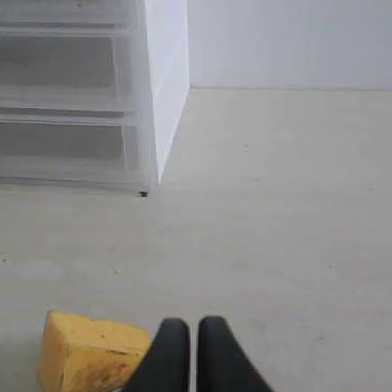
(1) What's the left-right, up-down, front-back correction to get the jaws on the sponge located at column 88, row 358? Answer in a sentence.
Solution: The TCP reaches the sponge located at column 88, row 358 after a tool-frame translation of 2.2 inches to the left, 4.0 inches down and 5.5 inches forward.
